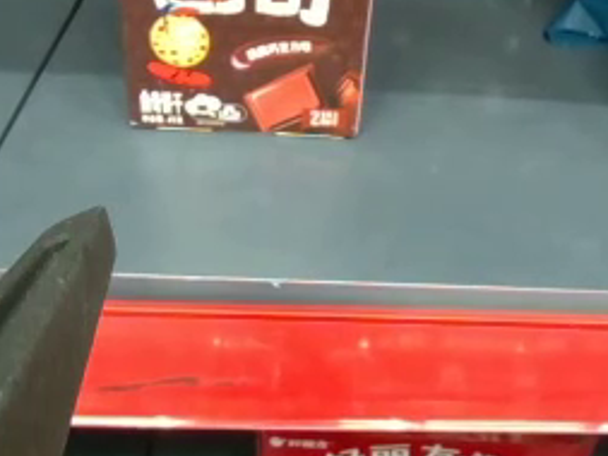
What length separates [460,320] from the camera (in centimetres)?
24.5

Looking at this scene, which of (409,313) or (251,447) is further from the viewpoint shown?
(251,447)

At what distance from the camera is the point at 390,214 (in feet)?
0.933

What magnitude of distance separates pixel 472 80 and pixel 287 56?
0.119 m

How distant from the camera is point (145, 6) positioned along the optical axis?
287 millimetres

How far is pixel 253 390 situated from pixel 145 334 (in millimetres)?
38

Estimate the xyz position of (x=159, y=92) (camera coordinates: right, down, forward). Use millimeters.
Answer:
(-55, -52, 309)

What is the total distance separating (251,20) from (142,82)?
0.048 meters

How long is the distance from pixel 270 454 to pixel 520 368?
404 mm

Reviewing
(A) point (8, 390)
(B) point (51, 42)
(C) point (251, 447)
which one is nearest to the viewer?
(A) point (8, 390)

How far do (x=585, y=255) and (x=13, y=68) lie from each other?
257mm

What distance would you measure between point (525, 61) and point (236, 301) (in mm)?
233

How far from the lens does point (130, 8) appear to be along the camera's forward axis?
0.287m

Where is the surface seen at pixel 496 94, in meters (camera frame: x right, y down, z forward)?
(0.093, -0.063, 0.372)

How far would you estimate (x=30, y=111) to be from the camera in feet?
1.074

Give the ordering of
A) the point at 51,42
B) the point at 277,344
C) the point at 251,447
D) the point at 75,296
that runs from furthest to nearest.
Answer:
the point at 251,447 > the point at 51,42 > the point at 277,344 > the point at 75,296

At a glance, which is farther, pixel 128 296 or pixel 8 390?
pixel 128 296

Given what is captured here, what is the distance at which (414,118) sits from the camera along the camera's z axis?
0.347 metres

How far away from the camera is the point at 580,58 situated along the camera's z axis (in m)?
0.409

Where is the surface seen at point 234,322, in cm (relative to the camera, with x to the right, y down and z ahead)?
(-2.1, 3.0, 24.3)

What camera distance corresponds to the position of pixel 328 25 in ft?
0.977

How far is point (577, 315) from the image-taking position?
0.251 metres

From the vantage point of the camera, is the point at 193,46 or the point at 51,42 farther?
the point at 51,42
